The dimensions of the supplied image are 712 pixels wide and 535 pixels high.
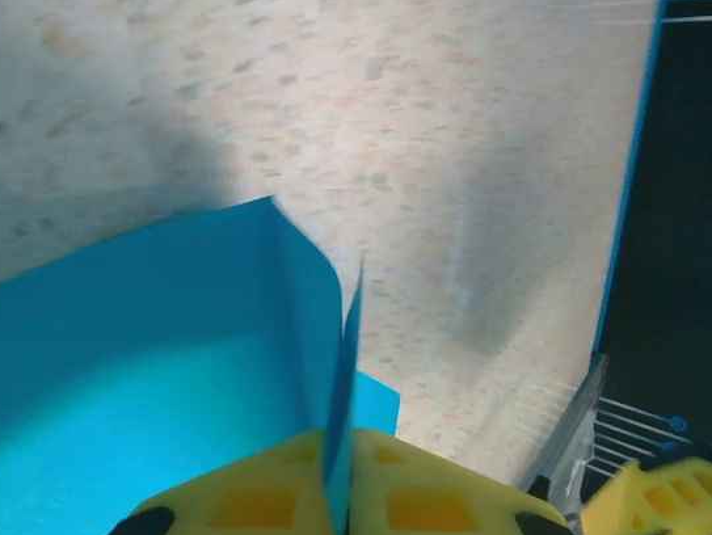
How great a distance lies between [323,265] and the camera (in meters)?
0.137

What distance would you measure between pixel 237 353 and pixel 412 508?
6.2 centimetres

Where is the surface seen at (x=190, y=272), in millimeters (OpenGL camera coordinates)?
(-35, -1, -106)

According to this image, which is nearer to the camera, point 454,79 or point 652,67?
point 454,79

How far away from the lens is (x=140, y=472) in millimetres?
107

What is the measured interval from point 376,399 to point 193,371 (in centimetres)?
9.2

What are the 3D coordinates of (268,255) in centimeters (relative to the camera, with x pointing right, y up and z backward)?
(-2.1, 0.3, -12.2)

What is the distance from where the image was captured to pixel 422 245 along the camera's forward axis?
0.631ft

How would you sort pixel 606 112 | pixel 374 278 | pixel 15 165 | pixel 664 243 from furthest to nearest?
pixel 664 243 > pixel 606 112 > pixel 374 278 > pixel 15 165

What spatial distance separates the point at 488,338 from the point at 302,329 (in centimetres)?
16.9

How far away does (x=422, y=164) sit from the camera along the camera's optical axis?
179 mm

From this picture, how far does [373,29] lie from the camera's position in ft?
0.461

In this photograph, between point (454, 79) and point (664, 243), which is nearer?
point (454, 79)

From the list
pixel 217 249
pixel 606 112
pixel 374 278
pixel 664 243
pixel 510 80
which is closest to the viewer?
pixel 217 249

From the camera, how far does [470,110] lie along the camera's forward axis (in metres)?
0.199

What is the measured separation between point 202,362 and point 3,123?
0.060 m

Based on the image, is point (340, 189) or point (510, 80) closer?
point (340, 189)

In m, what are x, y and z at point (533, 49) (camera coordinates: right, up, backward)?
(0.081, 0.100, -0.235)

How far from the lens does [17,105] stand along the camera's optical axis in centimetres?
7.6

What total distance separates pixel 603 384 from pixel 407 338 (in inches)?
21.42

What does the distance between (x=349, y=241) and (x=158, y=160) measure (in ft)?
0.226

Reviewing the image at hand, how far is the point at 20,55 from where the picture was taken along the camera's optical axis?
75 mm

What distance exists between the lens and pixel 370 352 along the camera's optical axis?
0.180 m
